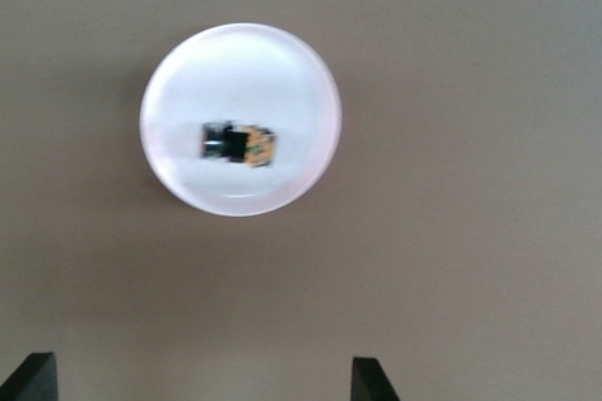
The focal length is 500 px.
the bare white plate at (x=252, y=74) distance along gripper axis (cm):
32.2
the bare white plate at (x=252, y=74) side relative to gripper (left/right):
right
Up/down (gripper camera) from the gripper's centerline to the bare white plate at (x=252, y=74):
up
